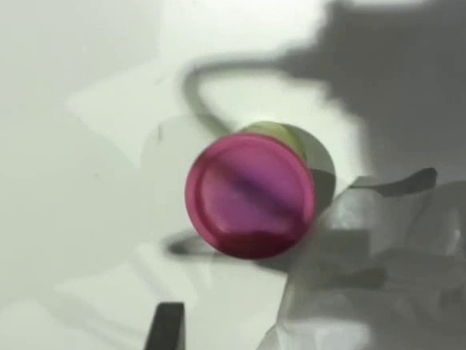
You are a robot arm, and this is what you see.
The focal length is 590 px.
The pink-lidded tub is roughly 5.1 centimeters across.
